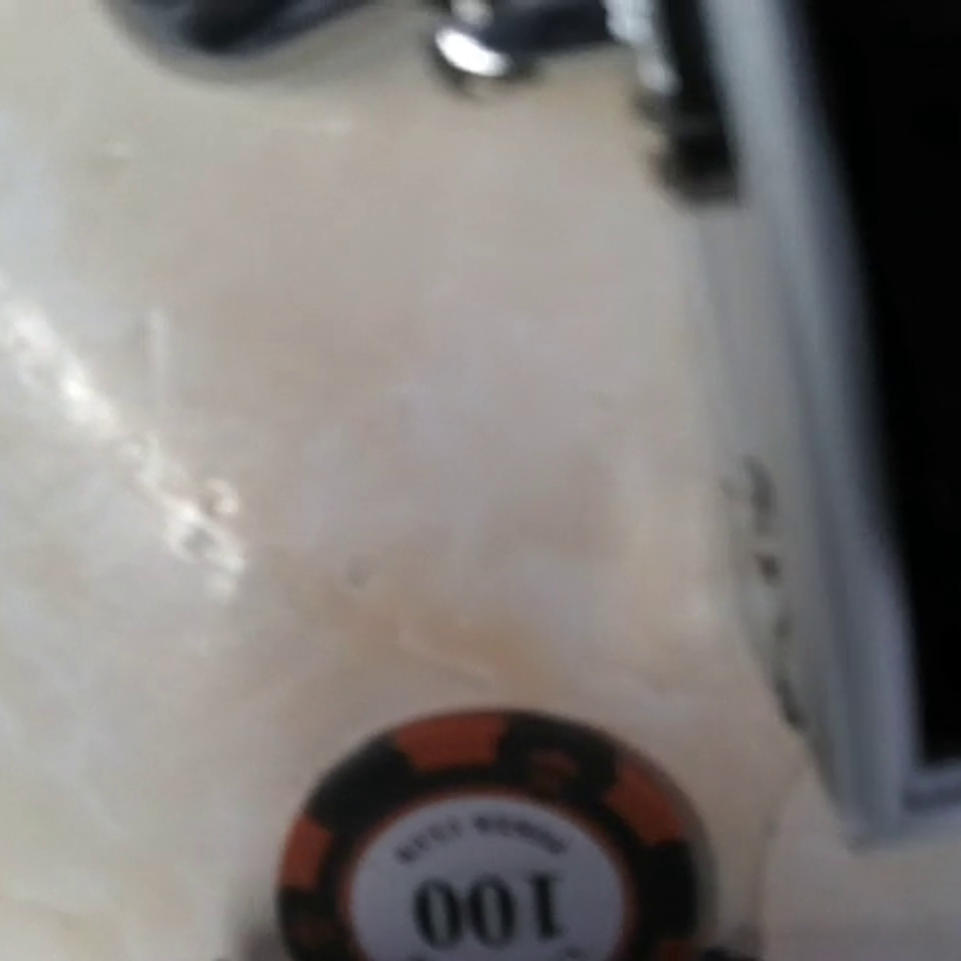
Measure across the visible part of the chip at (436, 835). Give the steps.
Actual size ≈ 3.9 cm
Edge pixels: (289, 835), (701, 835)
Size in pixels = 701 - 289 = 412 px
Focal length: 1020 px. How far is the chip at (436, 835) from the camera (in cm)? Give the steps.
Distance from the camera = focal length · actual size / size in pixels = 1020 · 3.9 / 412 = 9.7 cm
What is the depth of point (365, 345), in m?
0.082
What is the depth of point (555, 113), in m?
0.077
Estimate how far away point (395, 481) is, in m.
0.085
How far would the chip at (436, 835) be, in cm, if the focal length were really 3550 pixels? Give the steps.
Distance from the camera = focal length · actual size / size in pixels = 3550 · 3.9 / 412 = 33.6 cm
